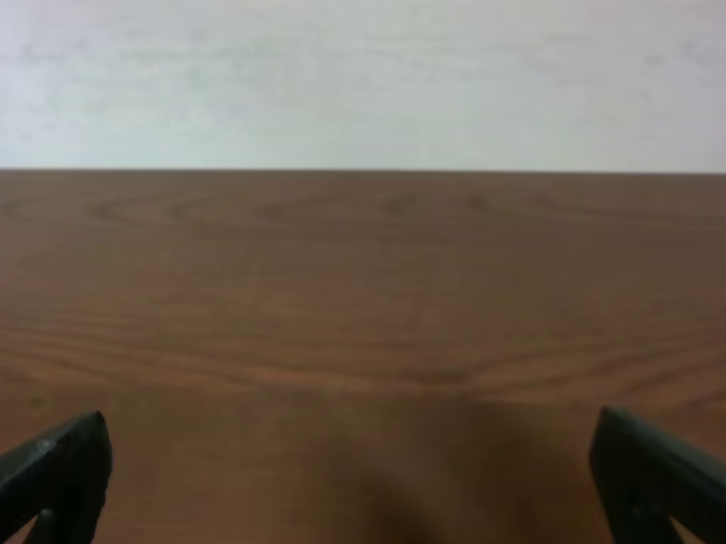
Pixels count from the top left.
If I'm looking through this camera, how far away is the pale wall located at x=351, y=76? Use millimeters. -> Looks like 544 mm.
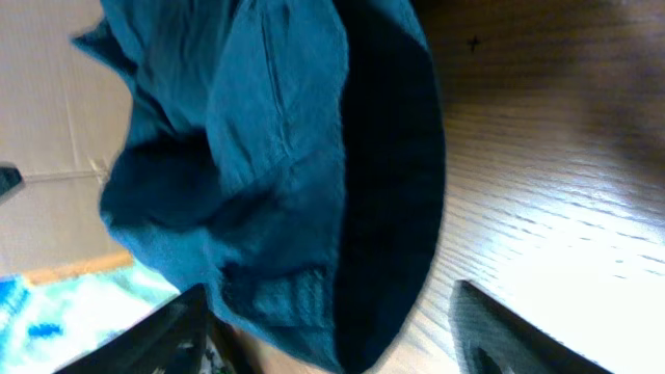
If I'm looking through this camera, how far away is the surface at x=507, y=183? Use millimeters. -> Looks like 141 mm.
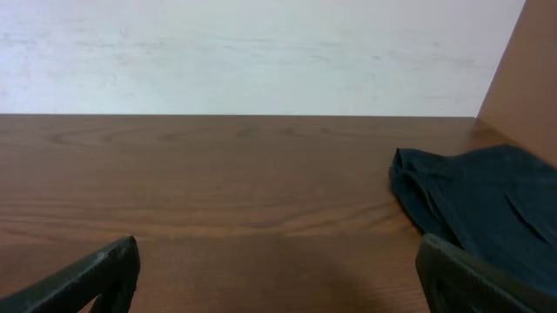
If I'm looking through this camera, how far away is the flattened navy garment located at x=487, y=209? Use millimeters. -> Looks like 338 mm.
